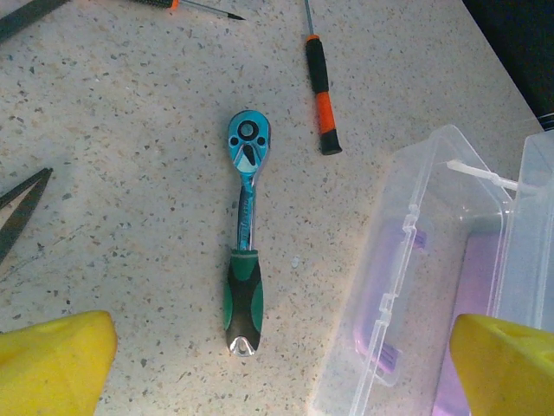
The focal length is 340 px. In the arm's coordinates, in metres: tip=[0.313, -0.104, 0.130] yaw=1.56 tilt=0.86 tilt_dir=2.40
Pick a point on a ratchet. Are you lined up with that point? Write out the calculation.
Ratchet: at (245, 260)
Spot straight below the gripper: (153, 290)
Gap right in the picture ≈ 0.047 m
Gap up in the picture ≈ 0.017 m
Picture right, in the arm's axes = (cos(yaw), sin(yaw)) = (cos(1.56), sin(1.56)) = (0.011, 1.000)
Picture up, in the arm's axes = (-sin(yaw), cos(yaw)) = (-1.000, 0.011)
Move = gap right * picture right + gap up * picture up = 0.047 * (0.011, 1.000) + 0.017 * (-1.000, 0.011) = (-0.016, 0.047) m
Target = tip + move = (0.313, -0.104) + (-0.016, 0.047) = (0.297, -0.057) m
Distance to move = sqrt((-0.016)^2 + 0.047^2) = 0.050 m
Lined up (within 0.02 m)? 0.050 >= 0.02, so no
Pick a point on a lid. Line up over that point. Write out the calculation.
Lid: at (530, 251)
Spot straight below the gripper: (153, 290)
Gap right in the picture ≈ 0.178 m
Gap up in the picture ≈ 0.022 m
Picture right, in the arm's axes = (cos(yaw), sin(yaw)) = (cos(1.56), sin(1.56)) = (0.011, 1.000)
Picture up, in the arm's axes = (-sin(yaw), cos(yaw)) = (-1.000, 0.011)
Move = gap right * picture right + gap up * picture up = 0.178 * (0.011, 1.000) + 0.022 * (-1.000, 0.011) = (-0.020, 0.178) m
Target = tip + move = (0.313, -0.104) + (-0.020, 0.178) = (0.293, 0.074) m
Distance to move = sqrt((-0.020)^2 + 0.178^2) = 0.179 m
Lined up to begin with (within 0.02 m)? 0.179 >= 0.02, so no
